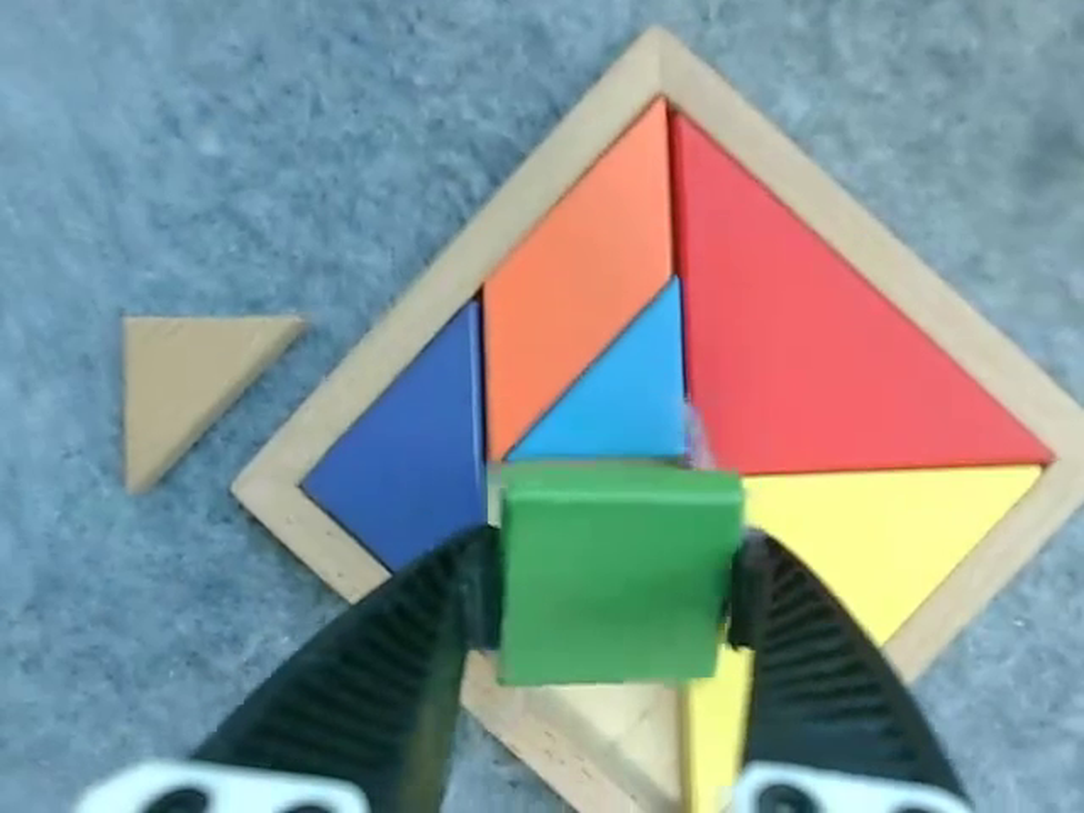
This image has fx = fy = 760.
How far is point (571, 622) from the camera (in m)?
0.119
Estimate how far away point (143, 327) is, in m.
0.144
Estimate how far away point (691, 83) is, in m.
0.142
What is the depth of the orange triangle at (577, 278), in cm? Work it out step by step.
Real size ~ 2.5 cm
Endpoints: (530, 234), (626, 324)
Size in pixels = sqrt((626 - 530)**2 + (324 - 234)**2) = 132 px
Depth = focal length * real size / size in pixels = 760 * 2.5 / 132 = 14.4 cm
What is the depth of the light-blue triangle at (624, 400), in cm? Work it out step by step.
Real size ~ 2.4 cm
Endpoints: (588, 366), (683, 455)
Size in pixels = sqrt((683 - 588)**2 + (455 - 366)**2) = 130 px
Depth = focal length * real size / size in pixels = 760 * 2.4 / 130 = 14.0 cm
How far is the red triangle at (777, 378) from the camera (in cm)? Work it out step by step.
Real size ~ 4.2 cm
Endpoints: (714, 447), (866, 281)
Size in pixels = sqrt((866 - 714)**2 + (447 - 281)**2) = 225 px
Depth = focal length * real size / size in pixels = 760 * 4.2 / 225 = 14.2 cm
